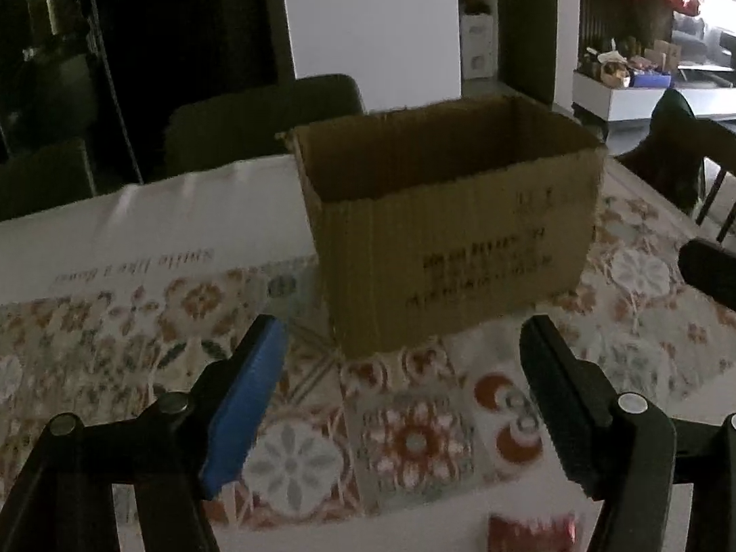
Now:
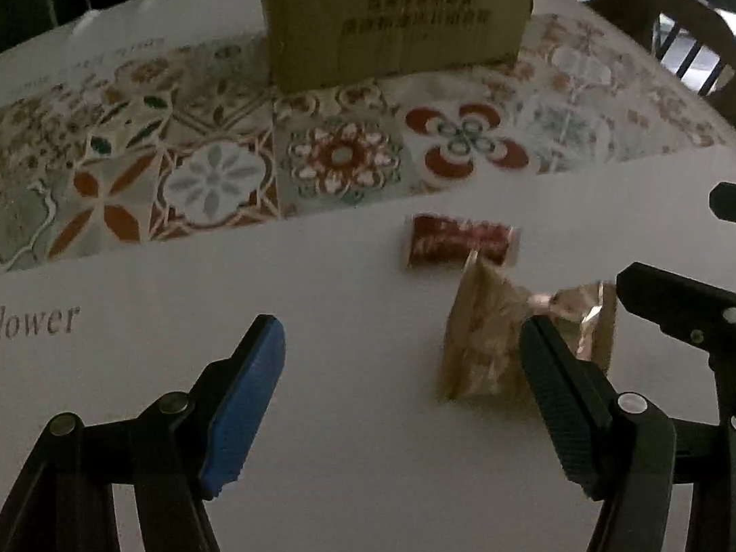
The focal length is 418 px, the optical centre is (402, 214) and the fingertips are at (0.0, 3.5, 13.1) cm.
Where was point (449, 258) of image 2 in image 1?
out of view
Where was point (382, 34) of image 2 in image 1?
[446, 301]
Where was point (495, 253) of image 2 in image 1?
[561, 548]
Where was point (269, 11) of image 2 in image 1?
[328, 284]
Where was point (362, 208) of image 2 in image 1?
[440, 504]
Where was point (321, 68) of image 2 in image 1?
[386, 338]
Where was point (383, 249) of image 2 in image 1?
[462, 545]
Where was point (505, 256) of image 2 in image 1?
[570, 549]
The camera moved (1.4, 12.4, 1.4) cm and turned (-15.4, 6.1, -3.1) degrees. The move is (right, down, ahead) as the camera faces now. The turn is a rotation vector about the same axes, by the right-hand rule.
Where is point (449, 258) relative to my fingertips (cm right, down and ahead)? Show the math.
Same point in image 1: out of view, so can't triangulate
Depth ≈ 21.4 cm
Right of the camera = (x − centre x) × depth ÷ focal length = (449 − 402) × 21.4 ÷ 418 = 2.4 cm
Down from the camera = (y − centre y) × depth ÷ focal length = (258 − 214) × 21.4 ÷ 418 = 2.3 cm
From the fingertips = (right, down, depth) − fingertips = (2.4, 2.3, 21.4) − (0.0, 3.5, 13.1) = (2.4, -1.2, 8.3) cm
Would closing now pinch that exact spot? no
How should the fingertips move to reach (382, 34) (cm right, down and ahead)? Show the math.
Same point in image 1: (446, 301)
Lens distortion: too large to triangulate
Depth ≈ 31.1 cm
Right of the camera ≈ -1.6 cm
Down from the camera ≈ -14.3 cm
From the fingertips = (right, down, depth) − fingertips = (-1.6, -14.3, 31.1) − (0.0, 3.5, 13.1) = (-1.6, -17.8, 18.0) cm
Would closing now pinch that exact spot? no
